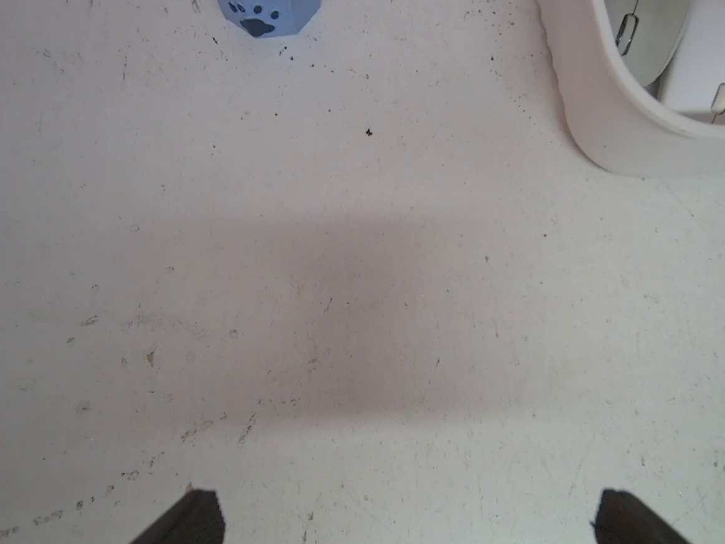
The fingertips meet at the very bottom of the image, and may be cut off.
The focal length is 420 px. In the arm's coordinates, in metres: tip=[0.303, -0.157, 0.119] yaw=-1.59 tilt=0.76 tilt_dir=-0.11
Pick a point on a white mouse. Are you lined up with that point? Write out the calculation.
White mouse: pixel (721, 78)
Going straight down, the gripper lands at: (387, 463)
Gap right in the picture ≈ 0.178 m
Gap up in the picture ≈ 0.184 m
Picture right, in the arm's axes = (cos(yaw), sin(yaw)) = (cos(-1.59), sin(-1.59)) = (-0.019, -1.000)
Picture up, in the arm's axes = (-sin(yaw), cos(yaw)) = (1.000, -0.019)
Move = gap right × picture right + gap up × picture up = 0.178 × (-0.019, -1.000) + 0.184 × (1.000, -0.019) = (0.181, -0.181) m
Target = tip + move = (0.303, -0.157) + (0.181, -0.181) = (0.484, -0.338) m
Length of the move = √(0.181² + (-0.181)²) = 0.256 m
Lined up (within 0.02 m)? 0.256 ≥ 0.02, so no
